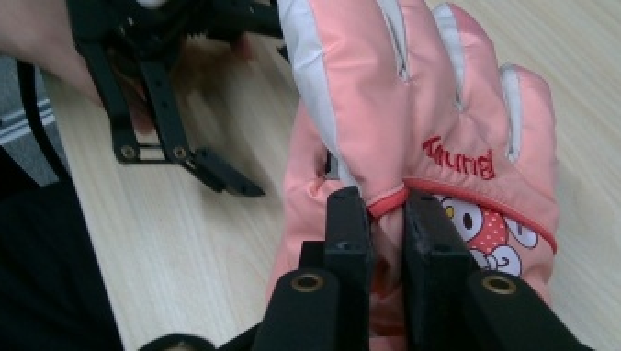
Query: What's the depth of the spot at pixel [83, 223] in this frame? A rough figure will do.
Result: 13 in.
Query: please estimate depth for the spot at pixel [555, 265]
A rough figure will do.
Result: 7 in.
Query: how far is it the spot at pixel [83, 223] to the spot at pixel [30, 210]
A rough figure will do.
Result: 2 in.
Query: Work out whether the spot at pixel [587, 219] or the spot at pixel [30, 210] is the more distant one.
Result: The spot at pixel [30, 210].
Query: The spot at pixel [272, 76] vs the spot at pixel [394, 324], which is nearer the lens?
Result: The spot at pixel [394, 324].
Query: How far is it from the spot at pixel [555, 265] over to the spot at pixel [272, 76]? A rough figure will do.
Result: 8 in.
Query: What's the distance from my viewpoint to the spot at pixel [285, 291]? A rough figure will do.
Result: 3 in.
